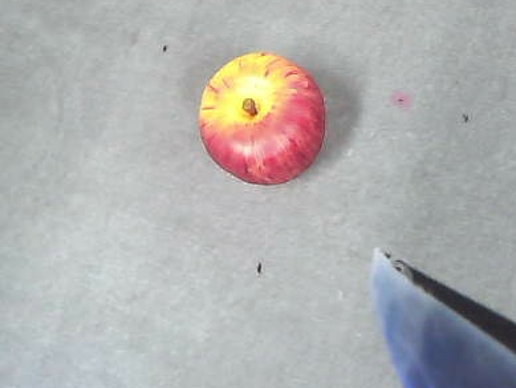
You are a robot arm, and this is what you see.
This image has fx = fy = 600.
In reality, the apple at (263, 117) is 6.8 cm wide.
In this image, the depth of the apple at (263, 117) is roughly 32.0 cm.
